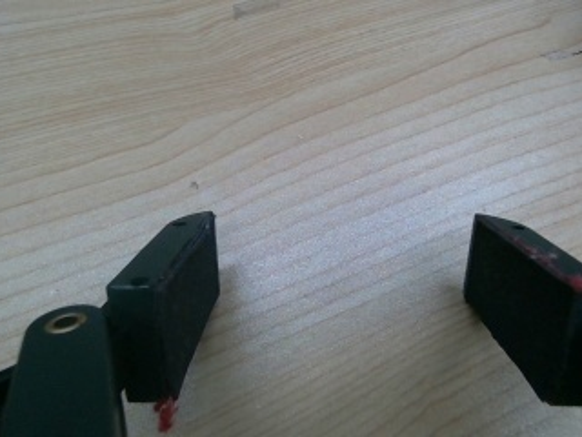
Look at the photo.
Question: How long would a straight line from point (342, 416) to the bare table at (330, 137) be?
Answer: That's roughly 8.4 centimetres.

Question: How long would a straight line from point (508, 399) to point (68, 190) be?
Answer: That's roughly 13.7 centimetres.

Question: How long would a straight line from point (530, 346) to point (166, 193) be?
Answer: That's roughly 10.3 centimetres.

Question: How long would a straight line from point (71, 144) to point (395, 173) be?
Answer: That's roughly 10.8 centimetres.

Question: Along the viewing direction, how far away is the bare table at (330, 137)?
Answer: Roughly 13.3 centimetres from the viewpoint.

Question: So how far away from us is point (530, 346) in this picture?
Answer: That's 7.2 centimetres.

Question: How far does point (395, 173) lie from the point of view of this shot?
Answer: Estimated at 12.5 centimetres.

